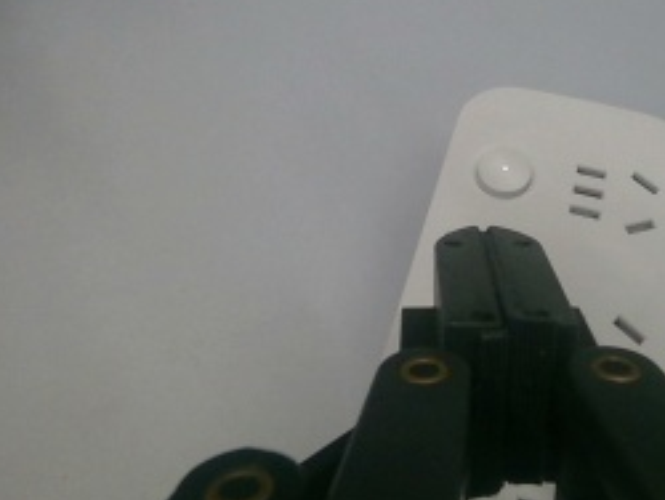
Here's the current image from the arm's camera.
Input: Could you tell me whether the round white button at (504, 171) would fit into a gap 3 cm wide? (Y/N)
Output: Y
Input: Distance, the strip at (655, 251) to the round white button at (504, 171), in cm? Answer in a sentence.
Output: The straight-line distance between the strip at (655, 251) and the round white button at (504, 171) is 4.3 cm.
